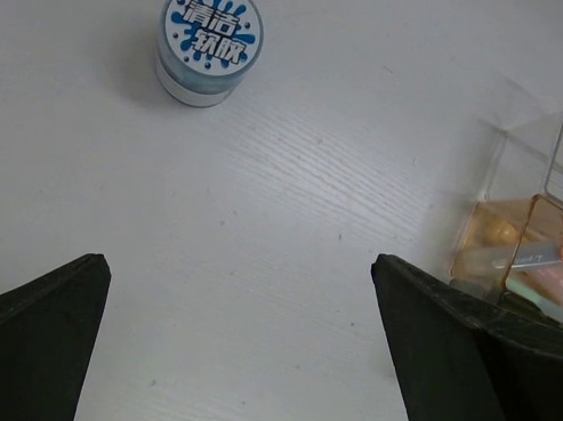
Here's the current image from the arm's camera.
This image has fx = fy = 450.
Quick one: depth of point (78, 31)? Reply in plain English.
From the lens, point (78, 31) is about 31.0 cm away.
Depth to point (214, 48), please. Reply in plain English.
The depth of point (214, 48) is 27.0 cm.
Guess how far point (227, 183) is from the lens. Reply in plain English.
Point (227, 183) appears at a camera distance of 34.2 cm.
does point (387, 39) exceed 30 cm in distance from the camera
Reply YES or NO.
YES
